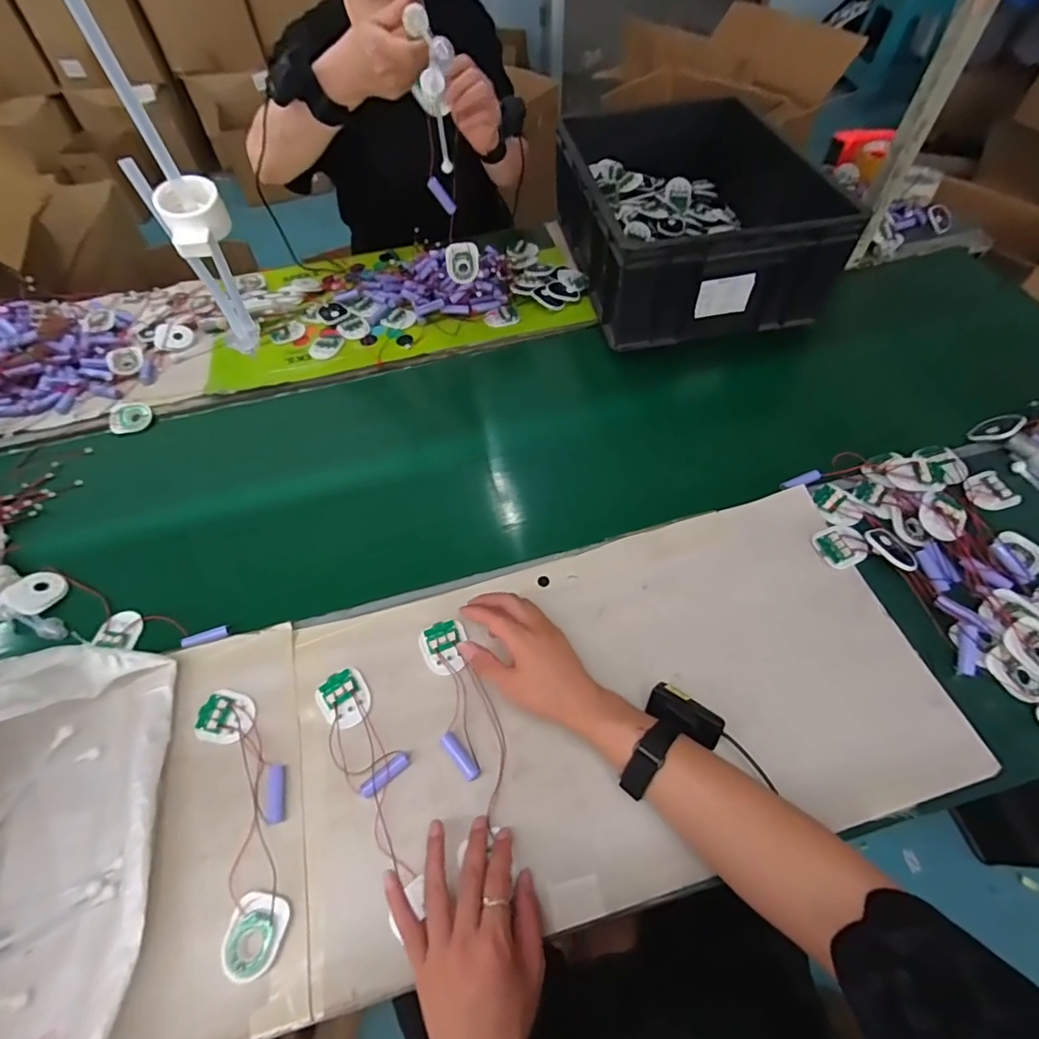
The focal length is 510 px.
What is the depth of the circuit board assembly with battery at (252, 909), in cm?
47.8
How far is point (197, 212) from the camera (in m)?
0.221
